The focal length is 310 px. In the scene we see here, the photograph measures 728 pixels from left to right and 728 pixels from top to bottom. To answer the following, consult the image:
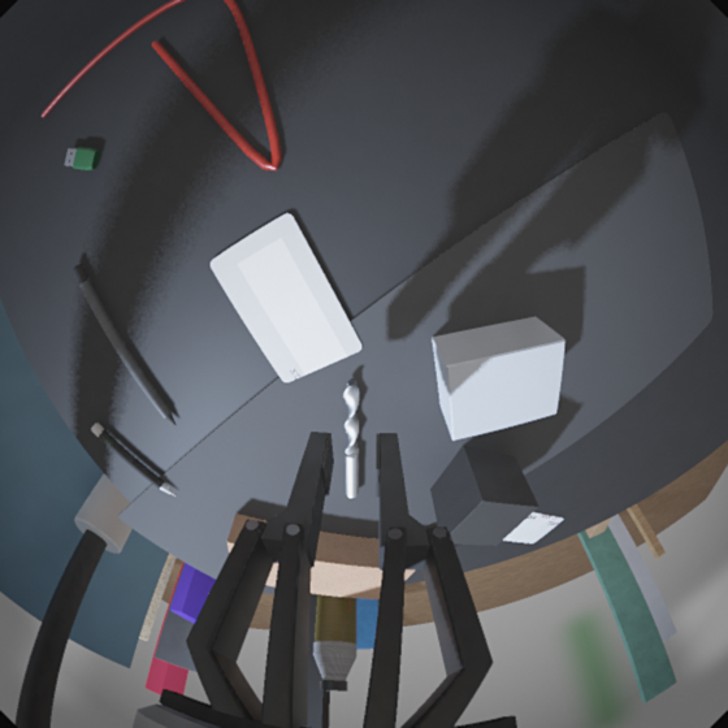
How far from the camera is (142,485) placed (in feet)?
0.827

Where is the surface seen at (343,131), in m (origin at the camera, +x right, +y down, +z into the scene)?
(-0.010, -0.115, 0.125)

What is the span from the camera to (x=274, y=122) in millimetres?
119

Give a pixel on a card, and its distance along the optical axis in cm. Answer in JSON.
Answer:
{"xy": [286, 299], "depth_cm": 16.4}

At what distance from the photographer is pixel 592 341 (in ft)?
0.582

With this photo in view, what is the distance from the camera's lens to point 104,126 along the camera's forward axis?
4.14 inches

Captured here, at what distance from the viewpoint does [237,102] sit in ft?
0.369

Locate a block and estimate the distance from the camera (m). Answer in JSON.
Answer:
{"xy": [481, 497], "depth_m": 0.173}

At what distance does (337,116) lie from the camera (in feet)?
0.395

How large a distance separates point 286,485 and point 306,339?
0.433 ft

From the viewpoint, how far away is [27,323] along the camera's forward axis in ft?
0.535

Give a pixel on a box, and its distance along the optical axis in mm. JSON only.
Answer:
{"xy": [498, 376], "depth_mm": 148}

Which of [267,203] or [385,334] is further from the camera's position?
[385,334]

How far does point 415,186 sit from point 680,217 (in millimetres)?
212

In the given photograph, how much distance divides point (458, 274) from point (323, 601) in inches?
14.68

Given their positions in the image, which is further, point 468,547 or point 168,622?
point 168,622

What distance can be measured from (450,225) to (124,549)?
26.73 inches

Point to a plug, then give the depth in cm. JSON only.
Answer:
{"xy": [82, 157], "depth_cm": 10.7}

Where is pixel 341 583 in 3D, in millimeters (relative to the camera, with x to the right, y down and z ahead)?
(-23, 225, 266)

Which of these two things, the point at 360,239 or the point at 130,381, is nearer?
the point at 360,239

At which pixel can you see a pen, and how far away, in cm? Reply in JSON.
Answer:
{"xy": [120, 343], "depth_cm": 17.0}

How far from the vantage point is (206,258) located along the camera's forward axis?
15.3cm
